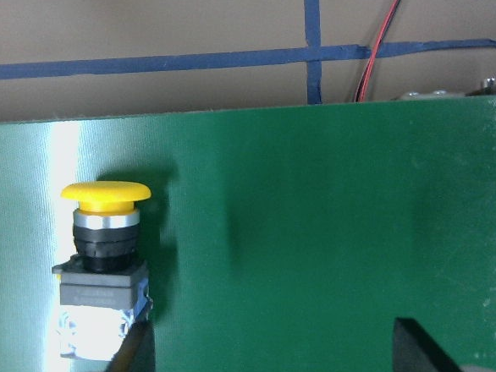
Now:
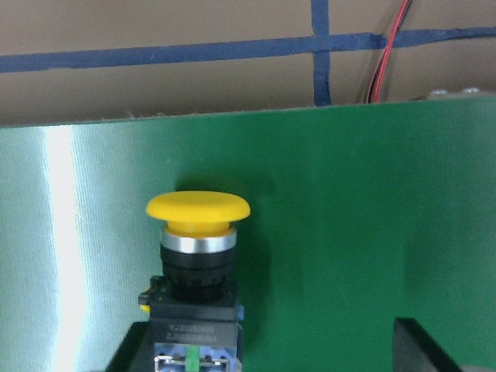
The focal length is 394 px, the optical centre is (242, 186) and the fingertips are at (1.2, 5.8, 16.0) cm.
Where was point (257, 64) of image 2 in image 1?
[257, 72]
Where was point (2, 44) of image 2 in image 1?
[34, 52]
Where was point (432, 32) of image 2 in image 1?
[411, 44]
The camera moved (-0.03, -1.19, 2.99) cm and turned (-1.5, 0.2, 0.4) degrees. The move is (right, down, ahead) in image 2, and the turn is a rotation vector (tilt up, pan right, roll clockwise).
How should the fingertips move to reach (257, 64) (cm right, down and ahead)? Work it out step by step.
Same point in image 1: (257, 72)
Lens distortion: small
Corrected for the turn = (257, 72) rotated by (1.5, -0.2, -0.4) degrees = (255, 61)
Shift in y = 61 - 64 = -3 px, too small to triangulate
Depth by eye ≈ 23.7 cm
Right of the camera = (x - centre x) · depth / focal length = (257 - 242) · 23.7 / 394 = 0.9 cm
Down from the camera = (y - centre y) · depth / focal length = (64 - 186) · 23.7 / 394 = -7.3 cm
Offset = (right, down, depth) - fingertips = (0.9, -7.3, 23.7) - (1.2, 5.8, 16.0) = (-0.3, -13.1, 7.7) cm
If I closed now, would that point be between the fingertips? no
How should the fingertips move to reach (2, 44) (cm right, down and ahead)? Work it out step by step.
Same point in image 1: (34, 52)
Lens distortion: small
Corrected for the turn = (34, 52) rotated by (1.5, -0.2, -0.4) degrees = (29, 42)
Shift in x = 29 - 2 = 27 px
Pixels from centre = 29 - 242 = -213 px
Depth = (focal length · move right - pixels from centre · move ahead) / shift = (394 · (-0.03) - (-213) · 2.99) / 27 = (-11.82 - (-636.87)) / 27 = 625.05 / 27 = 23.1 cm
Right of the camera = (x - centre x) · depth / focal length = (2 - 242) · 23.1 / 394 = -14.1 cm
Down from the camera = (y - centre y) · depth / focal length = (44 - 186) · 23.1 / 394 = -8.3 cm
Offset = (right, down, depth) - fingertips = (-14.1, -8.3, 23.1) - (1.2, 5.8, 16.0) = (-15.3, -14.1, 7.1) cm
If I closed now, would that point be between the fingertips? no
